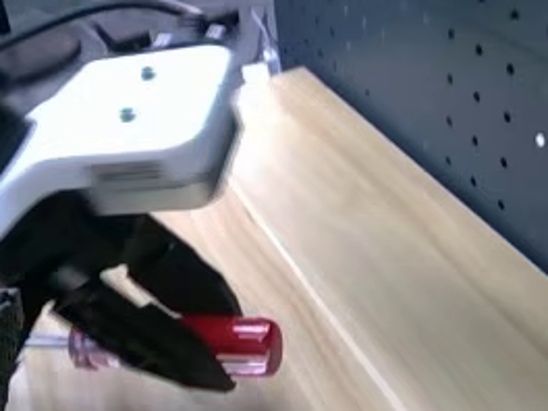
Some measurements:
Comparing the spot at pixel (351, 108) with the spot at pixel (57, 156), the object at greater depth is the spot at pixel (351, 108).
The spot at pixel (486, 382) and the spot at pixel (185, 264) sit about 0.129 m from each other.
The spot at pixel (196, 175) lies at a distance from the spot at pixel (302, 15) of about 0.377 m.
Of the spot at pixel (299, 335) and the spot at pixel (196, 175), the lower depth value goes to the spot at pixel (196, 175).
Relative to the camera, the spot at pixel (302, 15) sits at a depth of 0.584 m.
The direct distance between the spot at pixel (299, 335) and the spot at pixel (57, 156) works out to 0.166 m.
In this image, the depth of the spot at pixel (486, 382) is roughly 0.331 m.
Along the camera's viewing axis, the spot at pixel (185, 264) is 0.310 m out.
